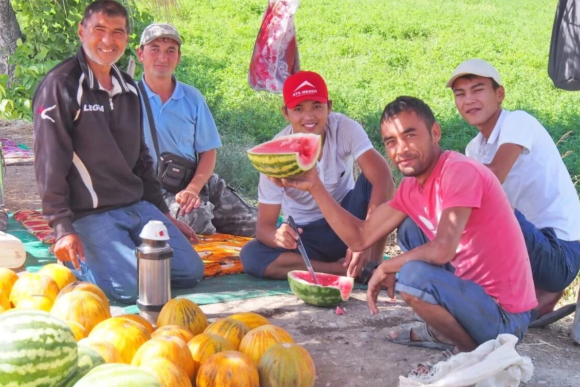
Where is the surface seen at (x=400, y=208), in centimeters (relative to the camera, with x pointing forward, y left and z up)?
(365, -61, -9)

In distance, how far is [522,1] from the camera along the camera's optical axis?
21907 millimetres

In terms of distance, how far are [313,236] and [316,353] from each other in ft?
4.36

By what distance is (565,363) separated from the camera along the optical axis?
3670 mm

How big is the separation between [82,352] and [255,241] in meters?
2.52

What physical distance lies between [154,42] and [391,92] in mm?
9293

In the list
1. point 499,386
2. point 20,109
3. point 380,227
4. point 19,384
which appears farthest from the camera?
point 20,109

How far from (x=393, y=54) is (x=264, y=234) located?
41.7ft

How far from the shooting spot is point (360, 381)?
3.29 meters

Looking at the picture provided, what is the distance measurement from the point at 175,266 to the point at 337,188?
1298 mm

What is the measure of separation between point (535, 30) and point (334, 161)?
15.8 meters

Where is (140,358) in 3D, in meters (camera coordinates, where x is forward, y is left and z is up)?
(2.62, 0.60, -0.66)

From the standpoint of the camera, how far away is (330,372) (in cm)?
337

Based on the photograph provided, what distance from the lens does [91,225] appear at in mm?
4410

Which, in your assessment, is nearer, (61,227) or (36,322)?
(36,322)

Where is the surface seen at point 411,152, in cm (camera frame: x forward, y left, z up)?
(332, -62, 21)

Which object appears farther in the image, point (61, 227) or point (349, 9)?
point (349, 9)

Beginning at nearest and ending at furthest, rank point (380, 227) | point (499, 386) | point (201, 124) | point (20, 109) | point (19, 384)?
1. point (19, 384)
2. point (499, 386)
3. point (380, 227)
4. point (201, 124)
5. point (20, 109)

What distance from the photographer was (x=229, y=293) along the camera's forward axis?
14.8ft

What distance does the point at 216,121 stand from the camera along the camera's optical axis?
12.3m

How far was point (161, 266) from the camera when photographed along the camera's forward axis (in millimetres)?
3550

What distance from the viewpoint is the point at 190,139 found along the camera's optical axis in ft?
18.5
